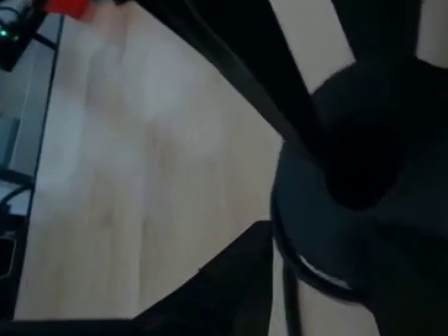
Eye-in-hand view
### Checking: how far is the black round spool at pixel (422, 174) from my camera right now?
0.110 m

### need to line the fingers up with the black round spool at pixel (422, 174), which way, left or right?
right

